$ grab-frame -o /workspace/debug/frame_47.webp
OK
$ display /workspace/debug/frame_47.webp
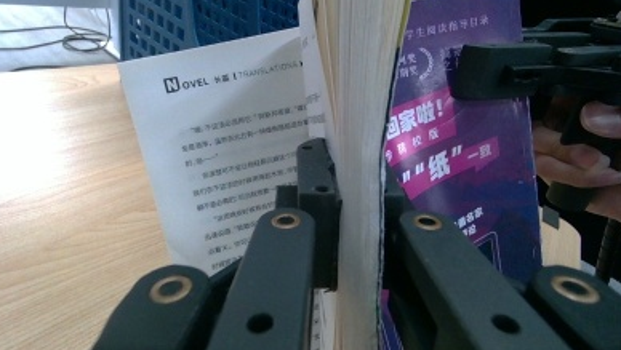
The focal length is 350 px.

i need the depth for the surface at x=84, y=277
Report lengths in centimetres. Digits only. 22.1
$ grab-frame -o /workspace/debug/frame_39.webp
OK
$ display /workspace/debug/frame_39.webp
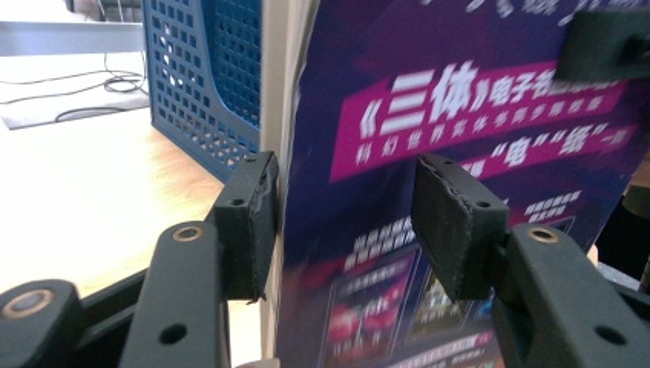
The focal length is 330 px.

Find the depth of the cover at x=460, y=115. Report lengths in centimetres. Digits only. 12.7
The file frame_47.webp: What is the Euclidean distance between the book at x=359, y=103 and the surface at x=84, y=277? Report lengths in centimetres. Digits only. 22.7
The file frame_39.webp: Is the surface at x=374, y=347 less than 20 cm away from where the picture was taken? yes
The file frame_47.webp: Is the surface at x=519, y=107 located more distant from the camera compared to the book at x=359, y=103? yes
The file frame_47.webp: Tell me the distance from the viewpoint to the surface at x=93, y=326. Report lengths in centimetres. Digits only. 20.0
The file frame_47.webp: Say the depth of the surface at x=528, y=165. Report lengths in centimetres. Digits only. 17.8
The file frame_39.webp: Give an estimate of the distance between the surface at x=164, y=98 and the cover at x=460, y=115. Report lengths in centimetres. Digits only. 39.1
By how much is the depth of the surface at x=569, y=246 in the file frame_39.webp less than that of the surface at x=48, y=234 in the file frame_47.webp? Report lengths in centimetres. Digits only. 17.3
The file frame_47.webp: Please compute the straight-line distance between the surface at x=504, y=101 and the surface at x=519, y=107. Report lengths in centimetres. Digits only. 1.0
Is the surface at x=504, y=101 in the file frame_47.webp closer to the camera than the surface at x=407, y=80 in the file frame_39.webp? no
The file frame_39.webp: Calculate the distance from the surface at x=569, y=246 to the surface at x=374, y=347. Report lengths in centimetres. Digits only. 11.9
